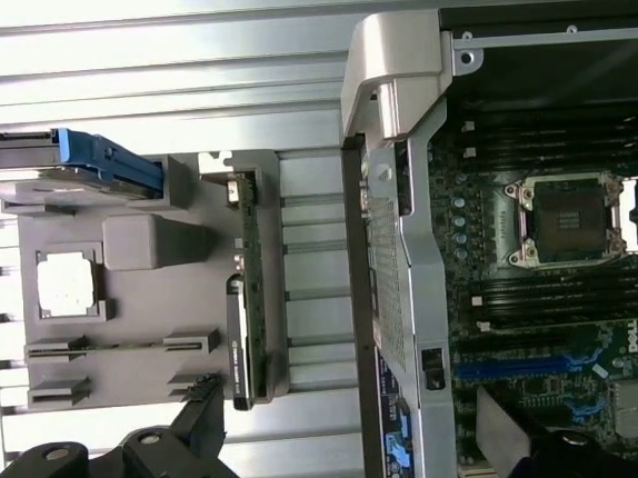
Judging by eye, the spot at pixel 492,45 is 204 mm from the camera.
Relative to the camera, the spot at pixel 330,33 sits at a depth of 371 mm.
The range from the camera to the spot at pixel 592,269 is 351 mm.
The spot at pixel 492,45 and the spot at pixel 467,376 sit about 250 mm from each other.
The distance from the camera to the spot at pixel 467,376 is 347 mm.
The estimated depth of the spot at pixel 626,294 from the camera is 349 mm.
The z-distance from the camera to the spot at pixel 138,192 is 307 mm.
